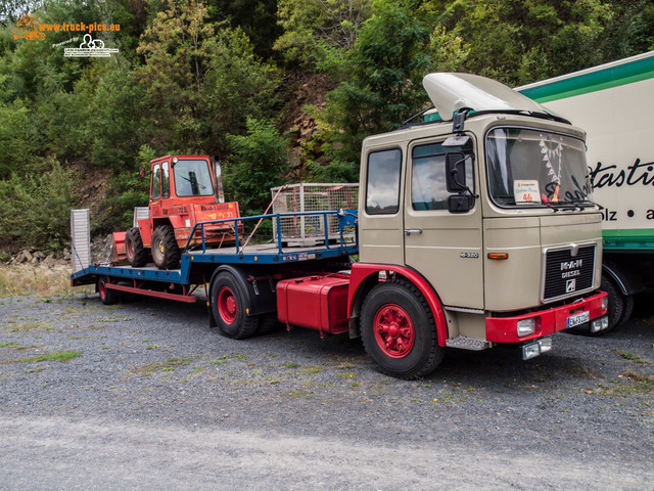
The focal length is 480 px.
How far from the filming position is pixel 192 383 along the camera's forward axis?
5.71 meters

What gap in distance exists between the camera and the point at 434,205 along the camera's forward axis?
504 cm

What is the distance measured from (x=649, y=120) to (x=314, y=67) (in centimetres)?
1873

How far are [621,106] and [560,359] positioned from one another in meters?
3.42

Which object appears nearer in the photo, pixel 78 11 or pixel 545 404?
pixel 545 404

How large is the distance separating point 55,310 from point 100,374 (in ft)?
20.6

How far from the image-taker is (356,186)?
337 inches

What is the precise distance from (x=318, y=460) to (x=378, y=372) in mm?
2168

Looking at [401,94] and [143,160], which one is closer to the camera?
[401,94]

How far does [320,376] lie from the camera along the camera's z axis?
18.9ft

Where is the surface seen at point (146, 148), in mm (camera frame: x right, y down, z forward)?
(-7690, -4118, 20656)

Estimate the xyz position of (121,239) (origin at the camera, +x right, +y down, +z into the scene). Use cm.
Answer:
(-523, -14, 1230)

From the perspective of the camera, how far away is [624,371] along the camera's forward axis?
541 centimetres

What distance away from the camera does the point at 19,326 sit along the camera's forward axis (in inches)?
368

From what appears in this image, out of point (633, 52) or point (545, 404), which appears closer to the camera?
point (545, 404)

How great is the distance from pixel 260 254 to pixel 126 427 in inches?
121

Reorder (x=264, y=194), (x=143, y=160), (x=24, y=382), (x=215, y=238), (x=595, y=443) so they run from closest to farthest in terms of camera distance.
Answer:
(x=595, y=443), (x=24, y=382), (x=215, y=238), (x=264, y=194), (x=143, y=160)

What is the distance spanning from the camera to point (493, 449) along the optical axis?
378 cm

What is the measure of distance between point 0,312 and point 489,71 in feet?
54.5

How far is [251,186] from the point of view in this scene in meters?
17.2

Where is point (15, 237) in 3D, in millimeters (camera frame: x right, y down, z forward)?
(-16299, -401, 25375)

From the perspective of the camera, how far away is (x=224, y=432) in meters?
4.31

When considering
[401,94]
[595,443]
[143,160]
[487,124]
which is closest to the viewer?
[595,443]
